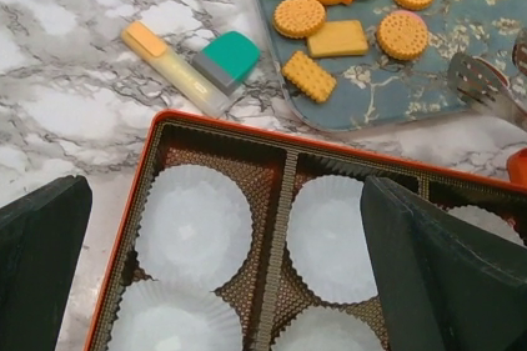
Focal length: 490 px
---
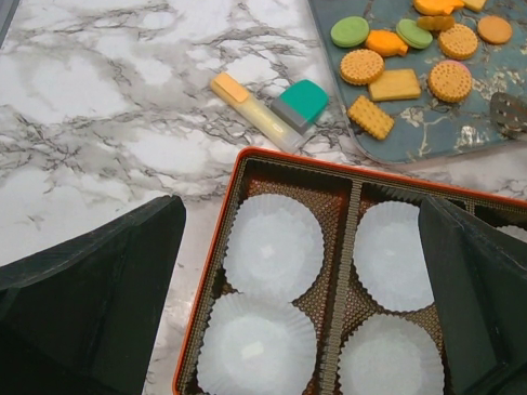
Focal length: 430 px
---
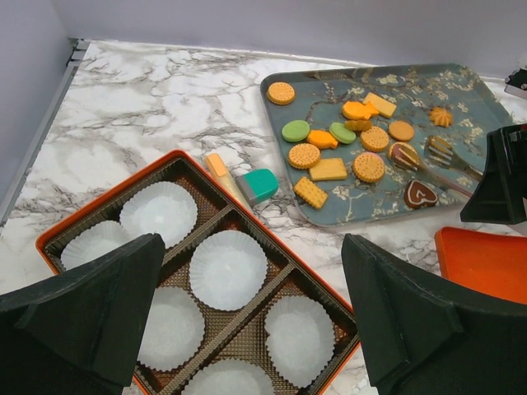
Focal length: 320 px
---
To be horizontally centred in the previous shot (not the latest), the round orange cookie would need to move left.
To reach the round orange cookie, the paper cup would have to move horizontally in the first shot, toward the right.
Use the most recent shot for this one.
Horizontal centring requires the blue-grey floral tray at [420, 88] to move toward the left.
